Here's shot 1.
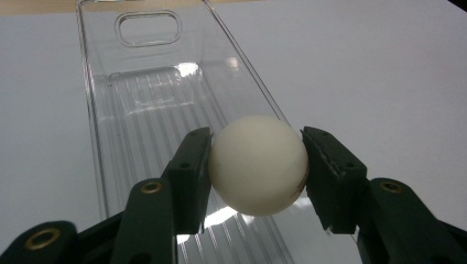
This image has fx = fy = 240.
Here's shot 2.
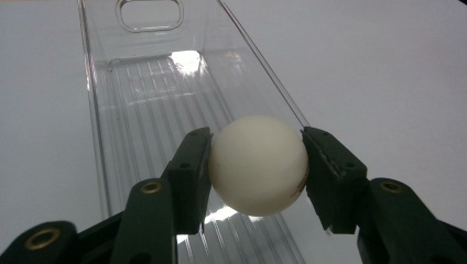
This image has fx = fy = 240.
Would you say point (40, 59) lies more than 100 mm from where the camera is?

Yes.

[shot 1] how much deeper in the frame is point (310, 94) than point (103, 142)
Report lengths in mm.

Roughly 72 mm.

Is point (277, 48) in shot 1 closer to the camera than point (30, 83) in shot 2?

No.

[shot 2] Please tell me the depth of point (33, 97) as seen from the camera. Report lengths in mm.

Roughly 194 mm.

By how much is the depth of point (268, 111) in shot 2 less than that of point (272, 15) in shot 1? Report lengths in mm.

122 mm.

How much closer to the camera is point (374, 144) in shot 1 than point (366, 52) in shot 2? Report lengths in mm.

78 mm.

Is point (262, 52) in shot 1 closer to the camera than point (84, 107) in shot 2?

No.

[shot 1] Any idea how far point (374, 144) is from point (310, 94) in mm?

Roughly 82 mm.

